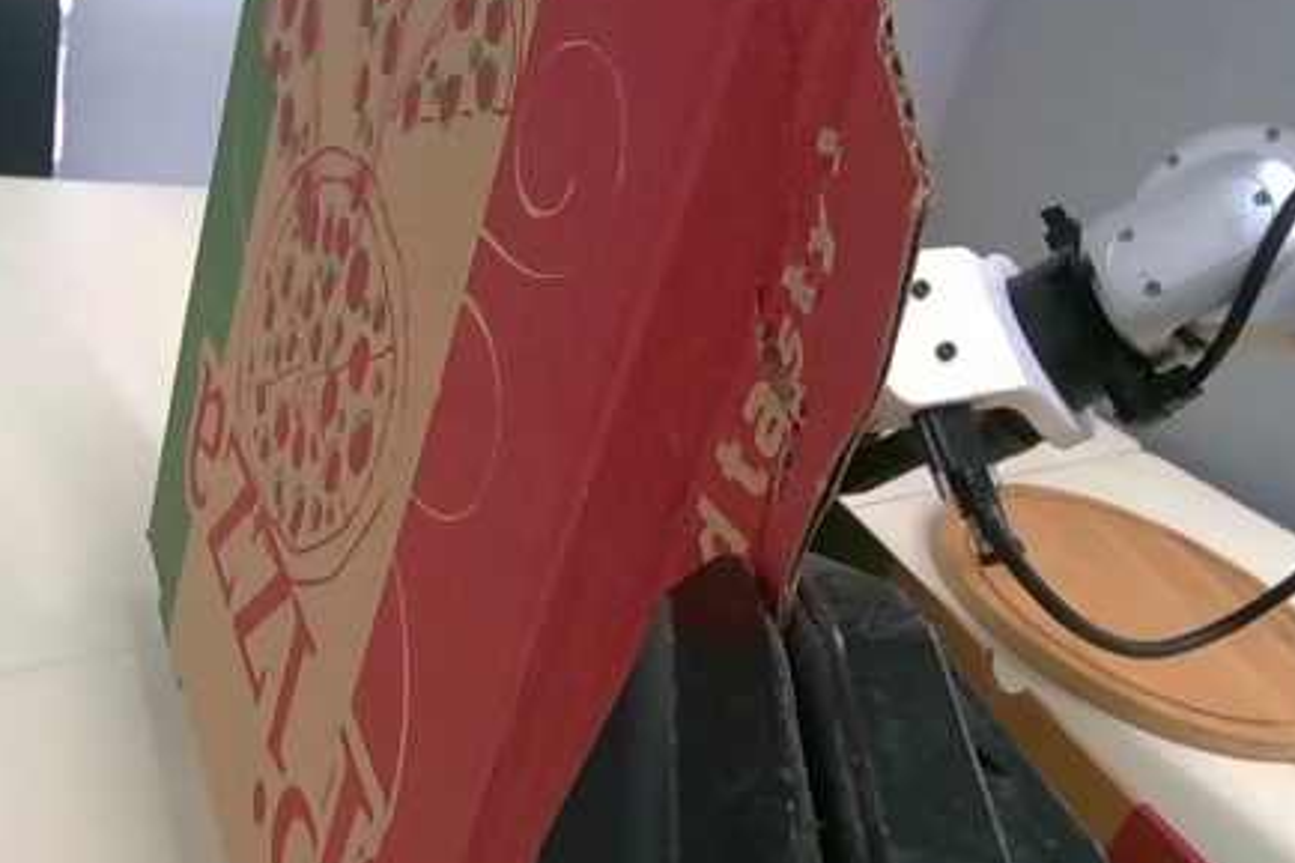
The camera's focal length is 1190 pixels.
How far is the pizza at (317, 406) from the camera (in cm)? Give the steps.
Actual size: about 7.3 cm
Endpoints: (307, 578), (332, 152)
Size in pixels = sqrt((332 - 307)^2 + (578 - 152)^2) = 427 px
Depth = focal length * actual size / size in pixels = 1190 * 7.3 / 427 = 20.3 cm
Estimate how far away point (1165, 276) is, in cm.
32.7
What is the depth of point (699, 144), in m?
0.112
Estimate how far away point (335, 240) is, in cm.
19.8
